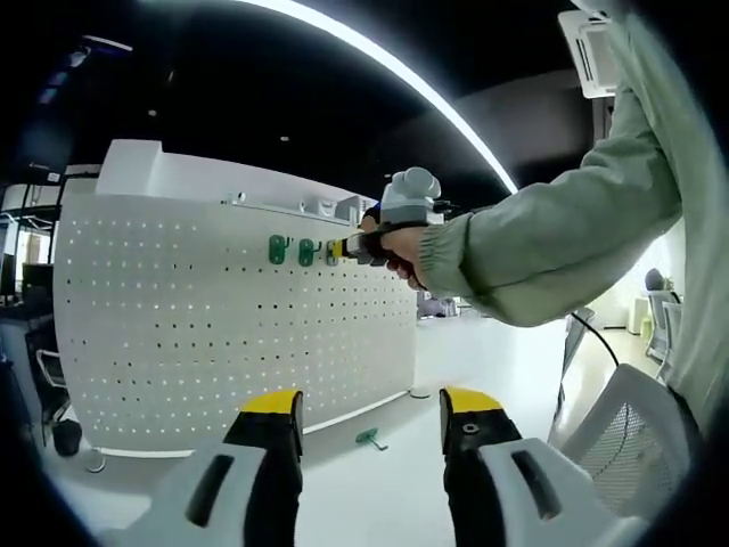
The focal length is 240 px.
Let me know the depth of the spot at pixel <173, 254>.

235 millimeters.

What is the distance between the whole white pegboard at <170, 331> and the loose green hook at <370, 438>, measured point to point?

343 millimeters.

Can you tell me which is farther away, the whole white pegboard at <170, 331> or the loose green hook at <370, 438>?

The loose green hook.

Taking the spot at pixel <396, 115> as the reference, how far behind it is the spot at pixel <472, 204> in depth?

2406 millimeters.

